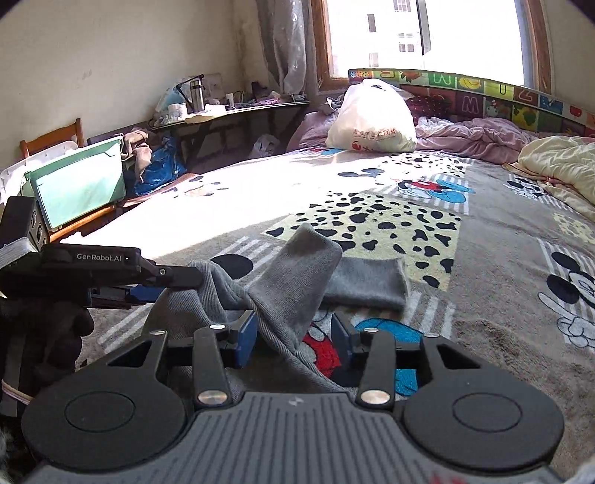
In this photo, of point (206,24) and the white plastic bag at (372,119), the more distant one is point (206,24).
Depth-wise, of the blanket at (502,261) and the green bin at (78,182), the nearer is the blanket.
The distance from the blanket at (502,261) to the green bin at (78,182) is 1377 millimeters.
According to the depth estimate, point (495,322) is 242 millimeters from the camera.
